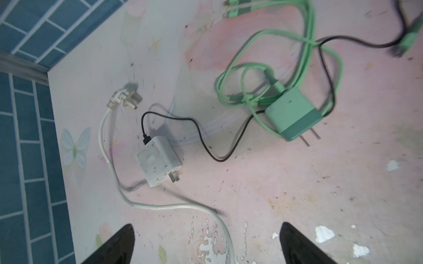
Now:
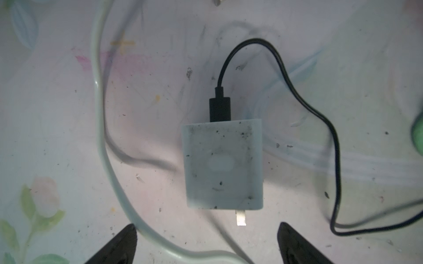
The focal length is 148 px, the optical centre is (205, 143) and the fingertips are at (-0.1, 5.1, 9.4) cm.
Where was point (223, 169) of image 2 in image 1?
[152, 161]
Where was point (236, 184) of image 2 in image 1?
[159, 164]
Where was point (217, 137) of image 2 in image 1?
[145, 151]
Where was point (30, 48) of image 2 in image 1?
[85, 167]
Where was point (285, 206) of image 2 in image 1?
[198, 164]
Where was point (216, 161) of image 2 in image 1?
[149, 160]
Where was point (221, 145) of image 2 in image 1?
[148, 153]
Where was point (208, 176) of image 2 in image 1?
[150, 168]
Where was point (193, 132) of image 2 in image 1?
[138, 155]
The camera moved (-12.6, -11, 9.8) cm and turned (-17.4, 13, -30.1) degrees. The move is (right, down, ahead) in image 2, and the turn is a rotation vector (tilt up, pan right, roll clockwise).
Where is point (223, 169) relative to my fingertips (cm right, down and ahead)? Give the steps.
Same point in image 1: (152, 161)
Lens distortion: small
Without the rotation = (152, 161) rotated by (17.4, -13, 30.1) degrees = (119, 73)
Shift in x = 119 - 223 = -104 px
Pixels from centre = 119 - 205 = -86 px
Depth = (focal length * move right - pixels from centre * move ahead) / shift = (148 * (-12.6) - (-86) * 9.8) / (-104) = (-1864.8 - (-842.8)) / (-104) = -1022 / (-104) = 9.8 cm
Right of the camera = (x - centre x) * depth / focal length = (223 - 205) * 9.8 / 148 = 1.2 cm
Down from the camera = (y - centre y) * depth / focal length = (169 - 143) * 9.8 / 148 = 1.7 cm
From the fingertips = (right, down, depth) - fingertips = (1.2, 1.7, 9.8) - (-0.1, 5.1, 9.4) = (1.3, -3.4, 0.4) cm
Between the fingers? no
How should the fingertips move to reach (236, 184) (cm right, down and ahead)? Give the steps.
Same point in image 1: (159, 164)
Lens distortion: small
Without the rotation = (159, 164) rotated by (17.4, -13, 30.1) degrees = (125, 81)
Shift in x = 125 - 236 = -111 px
Pixels from centre = 125 - 205 = -80 px
Depth = (focal length * move right - pixels from centre * move ahead) / shift = (148 * (-12.6) - (-80) * 9.8) / (-111) = (-1864.8 - (-784)) / (-111) = -1080.8 / (-111) = 9.7 cm
Right of the camera: about 2.0 cm
Down from the camera: about 2.5 cm
From the fingertips = (right, down, depth) - fingertips = (2.0, 2.5, 9.7) - (-0.1, 5.1, 9.4) = (2.1, -2.6, 0.3) cm
Between the fingers? no
